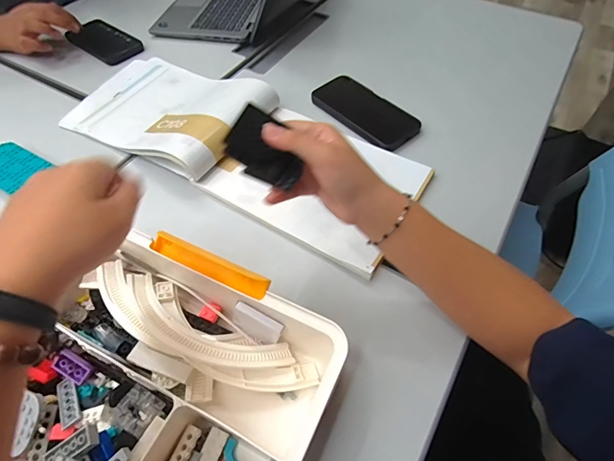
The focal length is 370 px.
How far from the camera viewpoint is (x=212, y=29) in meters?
0.72

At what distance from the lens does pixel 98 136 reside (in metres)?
0.55

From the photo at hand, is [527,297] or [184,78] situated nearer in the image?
[527,297]

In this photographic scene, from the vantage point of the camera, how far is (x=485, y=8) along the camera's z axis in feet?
2.58

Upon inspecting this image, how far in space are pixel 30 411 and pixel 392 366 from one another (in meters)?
0.32

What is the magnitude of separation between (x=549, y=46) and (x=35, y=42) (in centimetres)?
93.7

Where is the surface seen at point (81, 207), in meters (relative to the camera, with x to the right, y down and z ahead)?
(-0.132, -0.013, 0.215)

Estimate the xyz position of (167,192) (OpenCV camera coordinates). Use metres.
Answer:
(-0.188, -0.051, 0.497)

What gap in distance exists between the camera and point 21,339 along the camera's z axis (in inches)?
7.09

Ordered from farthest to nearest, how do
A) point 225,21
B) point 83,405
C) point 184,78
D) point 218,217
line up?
point 225,21 → point 184,78 → point 218,217 → point 83,405

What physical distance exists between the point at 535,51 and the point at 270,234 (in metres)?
0.65

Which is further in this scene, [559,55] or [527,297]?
[559,55]

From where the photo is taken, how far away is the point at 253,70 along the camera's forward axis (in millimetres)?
651

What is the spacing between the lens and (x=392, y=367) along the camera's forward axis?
36.9 cm

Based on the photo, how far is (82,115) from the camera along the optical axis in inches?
23.13

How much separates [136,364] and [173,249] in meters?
0.11

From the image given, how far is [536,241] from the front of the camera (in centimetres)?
83.2

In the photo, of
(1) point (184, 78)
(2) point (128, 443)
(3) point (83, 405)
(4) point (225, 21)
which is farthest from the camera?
(4) point (225, 21)

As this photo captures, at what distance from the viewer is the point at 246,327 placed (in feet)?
1.20

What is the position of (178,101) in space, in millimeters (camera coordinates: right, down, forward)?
(-205, -205, 585)

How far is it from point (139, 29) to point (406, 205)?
70.6cm

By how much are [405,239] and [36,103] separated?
0.67 meters
